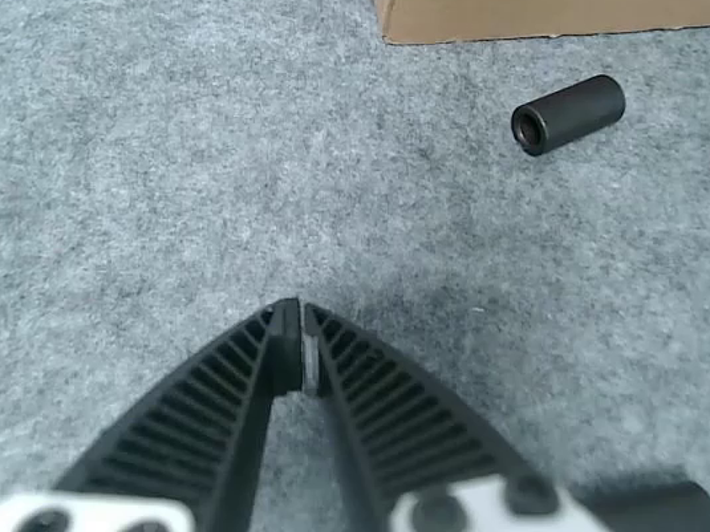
**narrower than 3cm, the loose sleeve located at <568, 114>?**
Yes.

**How far does the loose sleeve located at <568, 114> lie from the point of view of this shot in centimetres?**
20

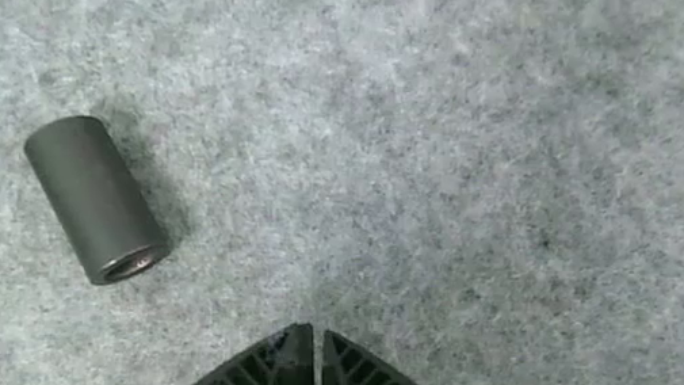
**narrower than 4.2cm, the lone sleeve located at <95, 197>?**
Yes.

**How far does the lone sleeve located at <95, 197> lie from the point of view of this shot in centimetres?**
13

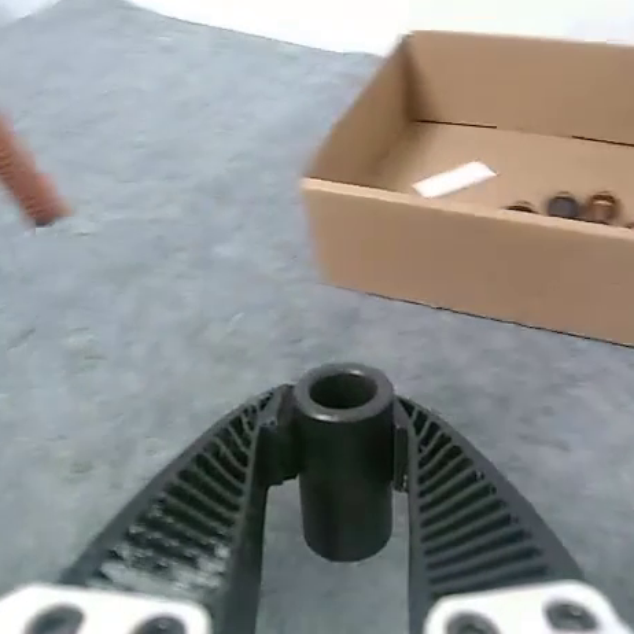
**narrower than 1cm, the black sleeve located at <345, 471>?**
No.

**How far does the black sleeve located at <345, 471> lie from the point of view of this shot in centimetres?**
12

